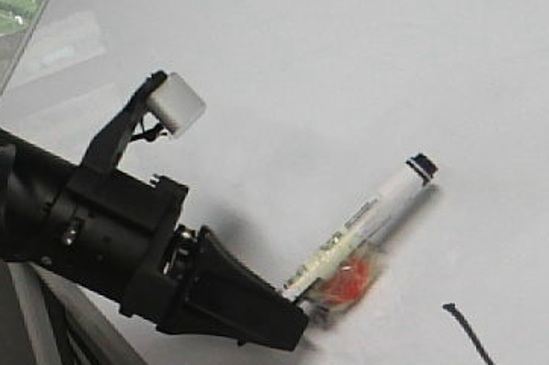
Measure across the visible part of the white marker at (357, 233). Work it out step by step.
True size ≈ 9.8 cm
Endpoints: (293, 298), (429, 162)
Apparent size = √((429 - 293)² + (298 - 162)²) = 192 px
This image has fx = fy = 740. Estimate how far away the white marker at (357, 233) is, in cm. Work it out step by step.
Depth = focal length · true size / apparent size = 740 · 9.8 / 192 = 37.8 cm
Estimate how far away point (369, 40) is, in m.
0.45
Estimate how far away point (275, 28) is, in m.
0.53
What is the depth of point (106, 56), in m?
0.71
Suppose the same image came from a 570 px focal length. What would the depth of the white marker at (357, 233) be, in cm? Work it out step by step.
Depth = focal length · true size / apparent size = 570 · 9.8 / 192 = 29.1 cm
